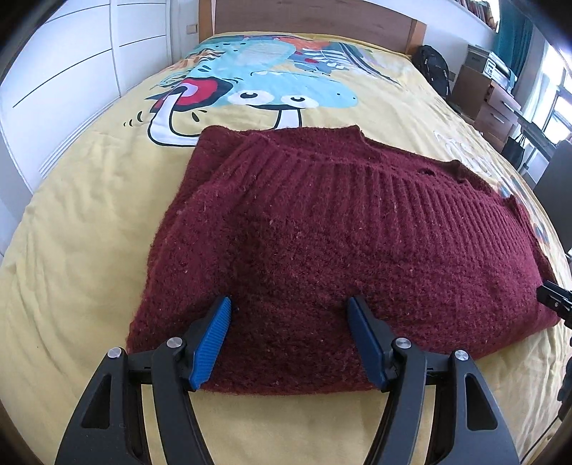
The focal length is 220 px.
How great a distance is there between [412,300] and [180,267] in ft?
0.446

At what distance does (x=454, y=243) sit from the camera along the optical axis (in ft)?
0.445

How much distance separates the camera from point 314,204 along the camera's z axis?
0.148m

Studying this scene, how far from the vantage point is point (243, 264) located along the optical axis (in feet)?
0.401

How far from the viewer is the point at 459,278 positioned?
119mm

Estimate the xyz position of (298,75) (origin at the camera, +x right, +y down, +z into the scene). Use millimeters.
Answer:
(30, -457, 485)

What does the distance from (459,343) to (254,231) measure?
154 millimetres

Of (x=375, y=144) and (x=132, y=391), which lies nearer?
(x=132, y=391)

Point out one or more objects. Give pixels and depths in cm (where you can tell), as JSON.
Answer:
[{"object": "dark red knitted sweater", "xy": [321, 229], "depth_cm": 13.5}, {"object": "yellow bed cover", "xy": [89, 233]}, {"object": "wooden headboard", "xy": [315, 15]}]

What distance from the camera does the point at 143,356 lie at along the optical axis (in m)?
0.064

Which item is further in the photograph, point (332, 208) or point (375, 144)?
point (375, 144)

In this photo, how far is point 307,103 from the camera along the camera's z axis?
33.6cm

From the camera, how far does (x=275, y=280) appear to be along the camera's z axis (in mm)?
115

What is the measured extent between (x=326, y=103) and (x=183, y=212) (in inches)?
13.50

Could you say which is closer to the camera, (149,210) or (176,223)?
(176,223)

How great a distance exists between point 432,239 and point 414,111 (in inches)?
19.71

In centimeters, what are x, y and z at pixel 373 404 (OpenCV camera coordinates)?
(5.8, 11.1, 10.9)

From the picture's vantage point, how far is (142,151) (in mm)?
233
